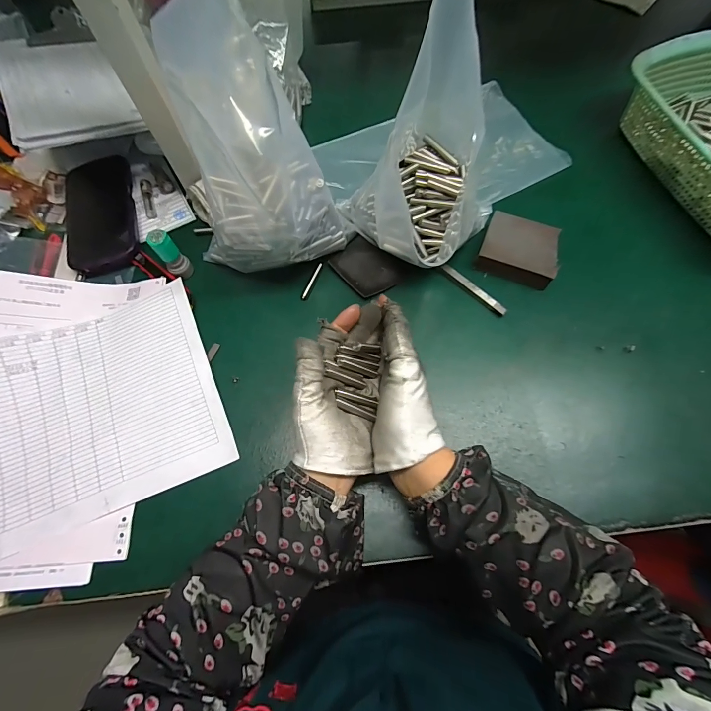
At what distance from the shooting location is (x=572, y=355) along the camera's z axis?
36.0 cm

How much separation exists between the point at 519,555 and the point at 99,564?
339 mm

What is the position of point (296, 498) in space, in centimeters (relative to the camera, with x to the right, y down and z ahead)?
(-4.3, 10.4, 25.4)

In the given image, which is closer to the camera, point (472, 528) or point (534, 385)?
point (472, 528)

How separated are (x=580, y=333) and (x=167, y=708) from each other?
450 millimetres

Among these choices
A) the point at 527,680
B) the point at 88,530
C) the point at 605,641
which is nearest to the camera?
the point at 605,641

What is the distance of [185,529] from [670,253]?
60.1 centimetres

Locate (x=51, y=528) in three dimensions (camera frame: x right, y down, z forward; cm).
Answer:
(-26.8, 15.2, 30.9)

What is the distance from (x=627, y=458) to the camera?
31.9 cm

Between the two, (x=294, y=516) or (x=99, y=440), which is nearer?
(x=294, y=516)

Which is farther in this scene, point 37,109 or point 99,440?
point 37,109

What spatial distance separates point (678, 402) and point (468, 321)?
0.210 meters

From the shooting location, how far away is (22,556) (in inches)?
11.94

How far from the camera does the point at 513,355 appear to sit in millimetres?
360

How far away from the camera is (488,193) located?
0.442 metres

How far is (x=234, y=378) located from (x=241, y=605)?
0.640ft

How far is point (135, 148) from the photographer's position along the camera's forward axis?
0.472 metres

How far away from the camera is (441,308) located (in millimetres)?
392

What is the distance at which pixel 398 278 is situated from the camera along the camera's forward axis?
0.397 meters

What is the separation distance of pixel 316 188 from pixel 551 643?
16.38 inches

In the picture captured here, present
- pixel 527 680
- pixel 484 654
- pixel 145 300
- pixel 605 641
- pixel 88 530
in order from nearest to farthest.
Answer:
pixel 605 641, pixel 527 680, pixel 484 654, pixel 88 530, pixel 145 300

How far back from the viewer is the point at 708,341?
1.170 feet

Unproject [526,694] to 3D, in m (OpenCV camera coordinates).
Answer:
(0.106, 0.210, 0.217)
